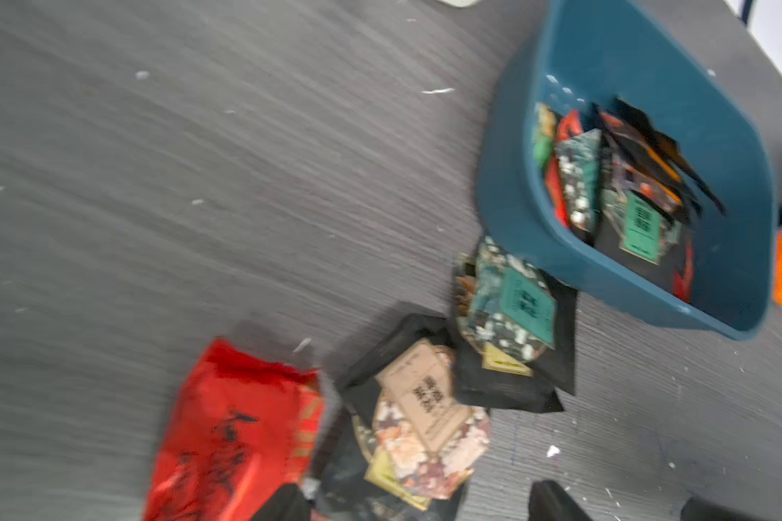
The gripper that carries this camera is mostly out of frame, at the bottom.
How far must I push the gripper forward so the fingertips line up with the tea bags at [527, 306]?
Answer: About 13.8 cm
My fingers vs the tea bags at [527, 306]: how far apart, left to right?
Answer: Right: 7.4 cm
